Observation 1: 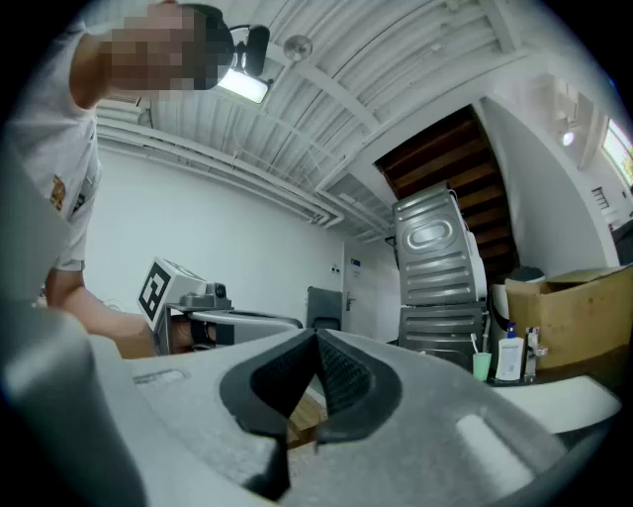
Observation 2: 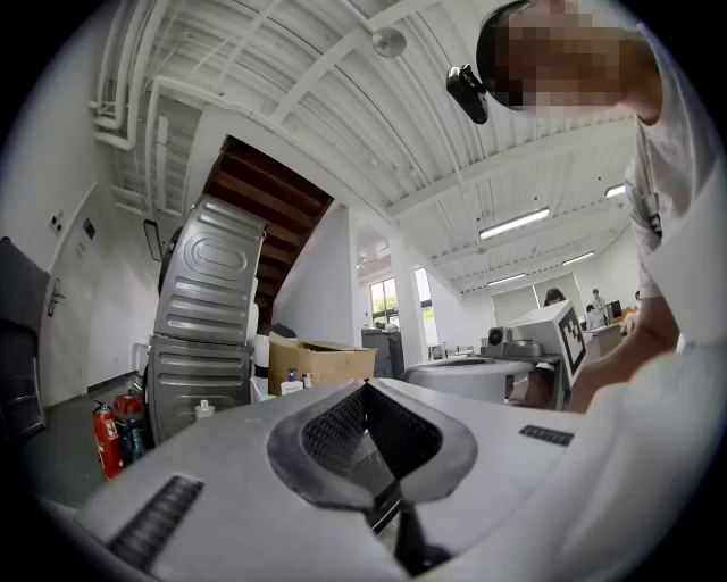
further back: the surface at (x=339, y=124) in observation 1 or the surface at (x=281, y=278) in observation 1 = The surface at (x=281, y=278) in observation 1.
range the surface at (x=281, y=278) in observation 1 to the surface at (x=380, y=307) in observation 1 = 2.46 m.
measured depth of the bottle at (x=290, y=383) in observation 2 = 0.63 m.
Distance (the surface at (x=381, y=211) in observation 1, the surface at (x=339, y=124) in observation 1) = 1.78 m.
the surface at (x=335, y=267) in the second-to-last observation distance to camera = 2.67 m.
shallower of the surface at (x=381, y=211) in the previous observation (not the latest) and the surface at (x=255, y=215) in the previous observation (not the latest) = The surface at (x=255, y=215) in the previous observation (not the latest).
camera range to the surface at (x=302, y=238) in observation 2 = 2.10 m.
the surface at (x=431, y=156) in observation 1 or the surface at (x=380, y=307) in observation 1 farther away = The surface at (x=380, y=307) in observation 1.
